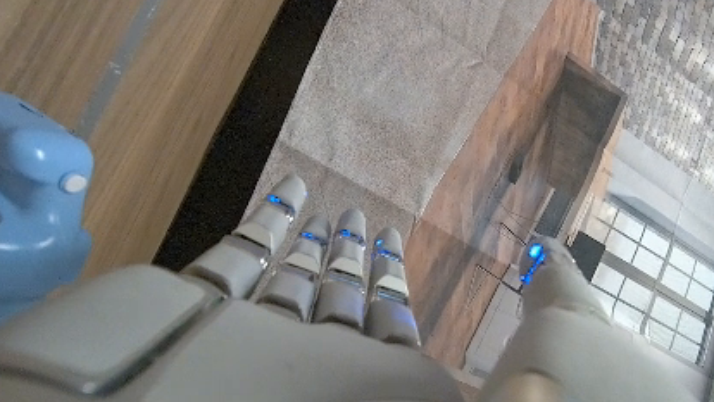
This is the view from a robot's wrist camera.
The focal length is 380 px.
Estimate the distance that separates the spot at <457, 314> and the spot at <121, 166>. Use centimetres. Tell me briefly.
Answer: About 39.8 cm apart.
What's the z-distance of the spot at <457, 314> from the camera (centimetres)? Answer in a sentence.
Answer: Its depth is about 50.1 cm.
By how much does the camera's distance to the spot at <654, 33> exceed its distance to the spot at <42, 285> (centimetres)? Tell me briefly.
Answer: 40.0 cm more distance.
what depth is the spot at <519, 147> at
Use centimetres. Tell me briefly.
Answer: Estimated at 52.4 cm.
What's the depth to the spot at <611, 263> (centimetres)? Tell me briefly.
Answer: Close to 53.7 cm.
